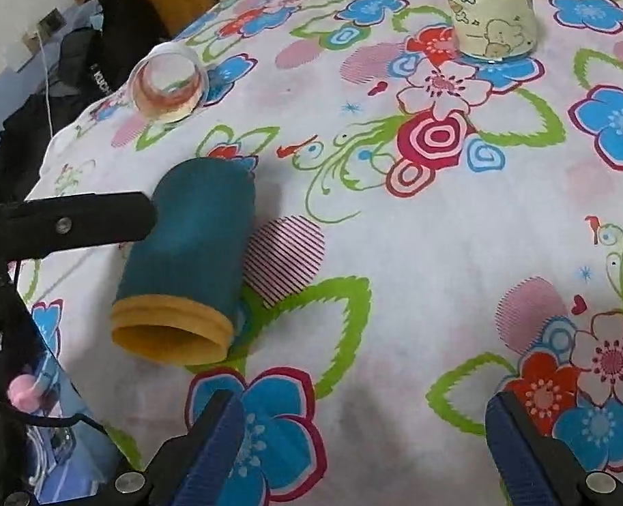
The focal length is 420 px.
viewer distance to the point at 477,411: 0.16 meters
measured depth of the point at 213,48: 0.46 meters
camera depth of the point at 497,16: 0.24 meters
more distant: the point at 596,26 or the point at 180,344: The point at 596,26
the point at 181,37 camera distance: 0.55 meters
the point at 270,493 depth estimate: 0.17 meters
